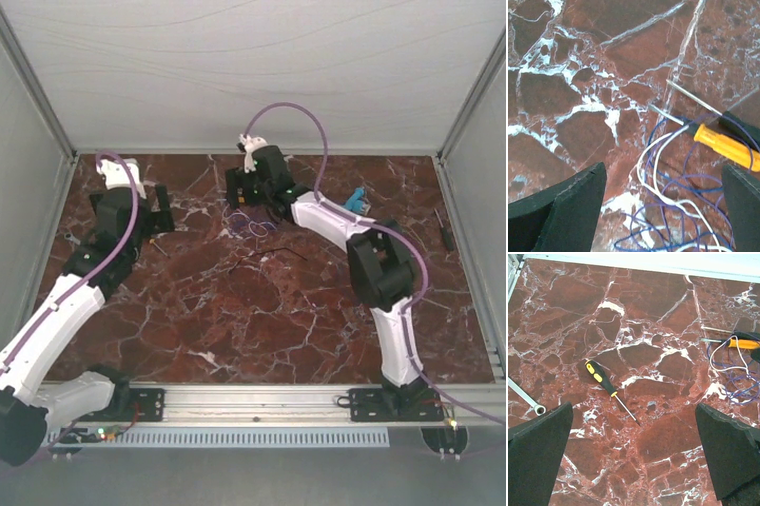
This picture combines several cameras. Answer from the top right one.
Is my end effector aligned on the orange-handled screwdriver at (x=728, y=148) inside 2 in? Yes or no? no
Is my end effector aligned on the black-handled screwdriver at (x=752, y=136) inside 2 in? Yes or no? no
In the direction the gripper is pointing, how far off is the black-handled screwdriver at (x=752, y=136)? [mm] 69 mm more.
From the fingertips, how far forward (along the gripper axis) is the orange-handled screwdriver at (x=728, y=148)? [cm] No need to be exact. 6 cm or so.
